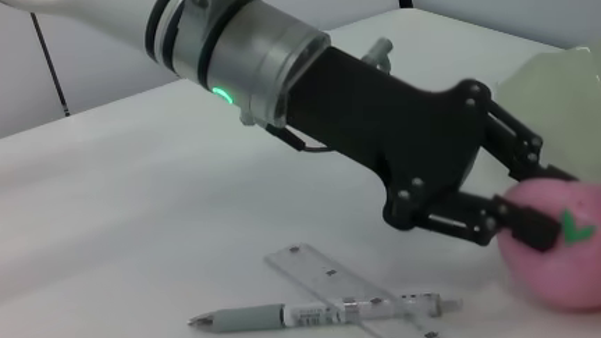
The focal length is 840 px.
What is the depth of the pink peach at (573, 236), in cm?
41.7
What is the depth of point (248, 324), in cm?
45.4
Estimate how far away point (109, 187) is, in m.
0.683
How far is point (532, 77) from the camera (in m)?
0.595
